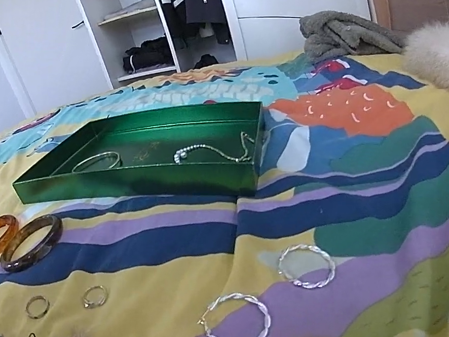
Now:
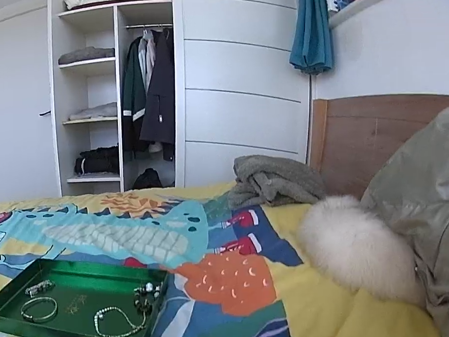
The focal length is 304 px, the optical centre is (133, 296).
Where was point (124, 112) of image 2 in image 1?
[162, 0]
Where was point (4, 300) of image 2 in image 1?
[49, 167]
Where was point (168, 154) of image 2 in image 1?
[221, 37]
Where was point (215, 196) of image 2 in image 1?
[287, 60]
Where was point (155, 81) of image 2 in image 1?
out of view
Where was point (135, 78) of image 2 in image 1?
out of view
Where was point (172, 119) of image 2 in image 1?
out of view
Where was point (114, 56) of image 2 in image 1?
out of view
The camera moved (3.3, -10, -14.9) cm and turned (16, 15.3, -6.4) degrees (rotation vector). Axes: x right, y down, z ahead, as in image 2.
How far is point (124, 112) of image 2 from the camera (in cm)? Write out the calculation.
In image 1: (162, 0)
Lens distortion: too large to triangulate
Depth ≈ 149.0 cm
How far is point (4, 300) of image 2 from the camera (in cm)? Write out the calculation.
In image 1: (49, 167)
Lens distortion: too large to triangulate
Depth ≈ 55.3 cm
